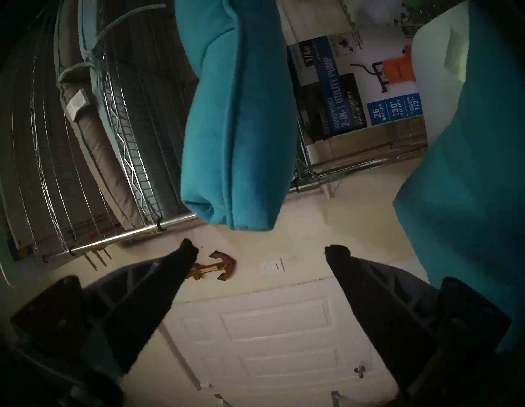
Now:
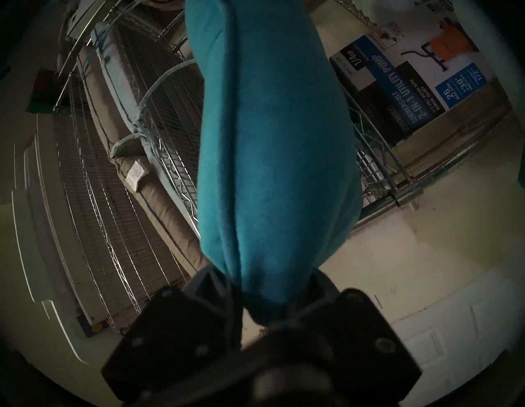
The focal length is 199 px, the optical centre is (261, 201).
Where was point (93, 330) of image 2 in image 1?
[19, 254]
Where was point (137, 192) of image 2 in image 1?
[74, 121]
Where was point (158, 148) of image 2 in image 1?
[104, 82]
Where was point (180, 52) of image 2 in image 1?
out of view
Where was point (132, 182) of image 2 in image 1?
[72, 111]
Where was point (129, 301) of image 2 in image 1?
[53, 229]
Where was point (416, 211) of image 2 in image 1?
[330, 199]
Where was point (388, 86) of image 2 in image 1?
[327, 90]
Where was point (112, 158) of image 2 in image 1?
[58, 83]
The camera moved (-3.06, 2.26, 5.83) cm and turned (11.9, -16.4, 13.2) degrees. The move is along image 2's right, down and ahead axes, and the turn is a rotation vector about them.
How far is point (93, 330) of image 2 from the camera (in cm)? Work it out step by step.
In image 1: (19, 254)
Lens distortion: too large to triangulate
Depth by eye ≈ 60.3 cm
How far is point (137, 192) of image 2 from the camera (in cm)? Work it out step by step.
In image 1: (74, 121)
Lens distortion: too large to triangulate
Depth by eye ≈ 53.5 cm
